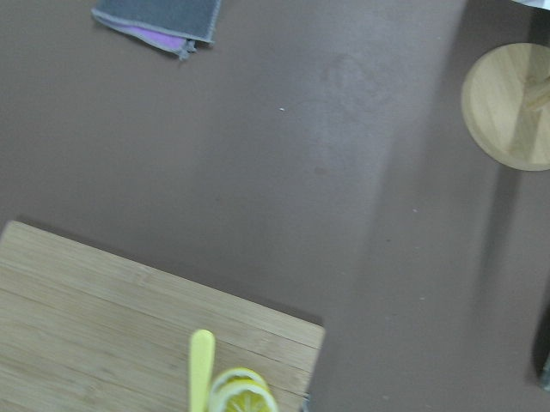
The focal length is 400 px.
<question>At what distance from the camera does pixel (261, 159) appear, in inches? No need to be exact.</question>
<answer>It's 17 in away.</answer>
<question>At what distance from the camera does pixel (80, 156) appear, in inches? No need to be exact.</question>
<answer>It's 16 in away.</answer>
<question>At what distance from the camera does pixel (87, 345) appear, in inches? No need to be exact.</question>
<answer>It's 15 in away.</answer>
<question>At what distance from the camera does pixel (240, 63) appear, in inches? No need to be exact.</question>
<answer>It's 17 in away.</answer>
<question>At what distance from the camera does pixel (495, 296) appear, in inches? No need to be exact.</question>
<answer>It's 16 in away.</answer>
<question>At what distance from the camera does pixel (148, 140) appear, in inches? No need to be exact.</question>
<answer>It's 17 in away.</answer>
